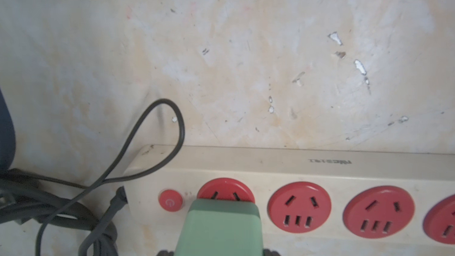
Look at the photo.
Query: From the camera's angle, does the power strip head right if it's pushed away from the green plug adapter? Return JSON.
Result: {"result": "yes"}
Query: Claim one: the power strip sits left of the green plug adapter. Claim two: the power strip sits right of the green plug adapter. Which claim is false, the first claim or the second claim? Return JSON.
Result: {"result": "the first claim"}
